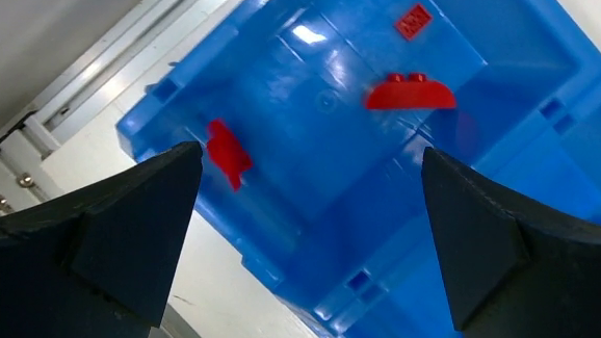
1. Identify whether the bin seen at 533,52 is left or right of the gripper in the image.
Right
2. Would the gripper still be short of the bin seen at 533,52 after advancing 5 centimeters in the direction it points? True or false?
True
